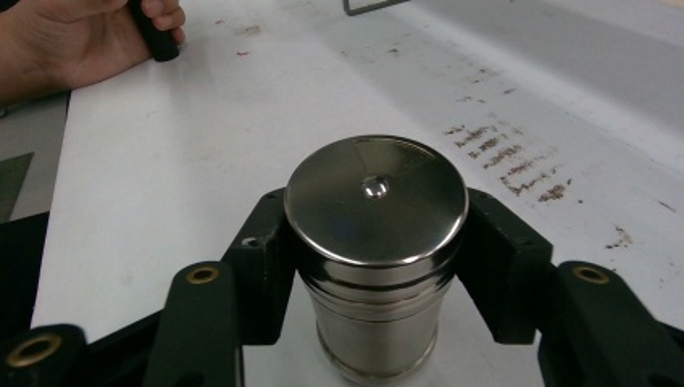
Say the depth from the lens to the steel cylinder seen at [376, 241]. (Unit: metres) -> 0.072
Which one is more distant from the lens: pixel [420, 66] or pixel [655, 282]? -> pixel [420, 66]
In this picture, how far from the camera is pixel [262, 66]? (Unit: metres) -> 0.298
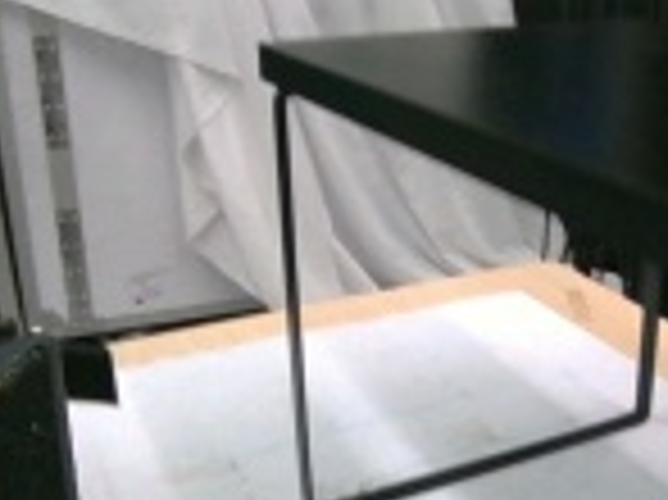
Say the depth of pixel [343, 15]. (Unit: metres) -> 1.966
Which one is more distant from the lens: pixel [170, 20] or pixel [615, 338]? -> pixel [170, 20]
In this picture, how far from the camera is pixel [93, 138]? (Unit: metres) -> 1.943
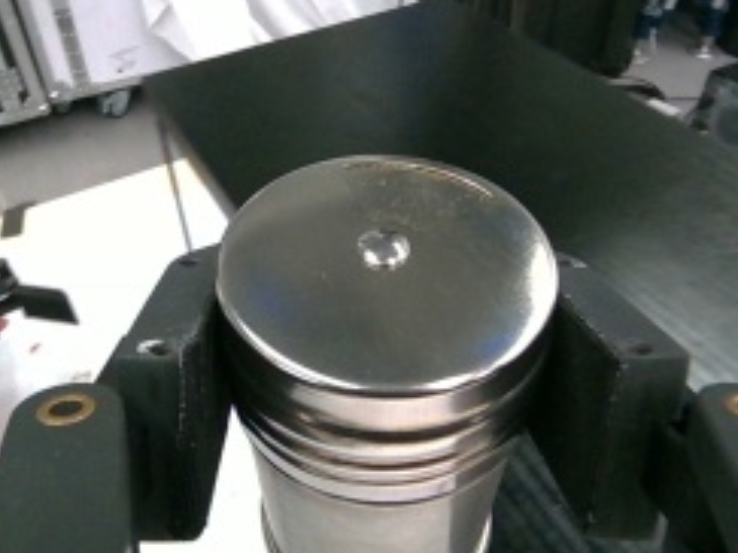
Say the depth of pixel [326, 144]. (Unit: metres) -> 0.294
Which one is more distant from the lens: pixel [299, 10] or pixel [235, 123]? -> pixel [299, 10]
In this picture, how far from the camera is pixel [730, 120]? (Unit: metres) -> 1.484
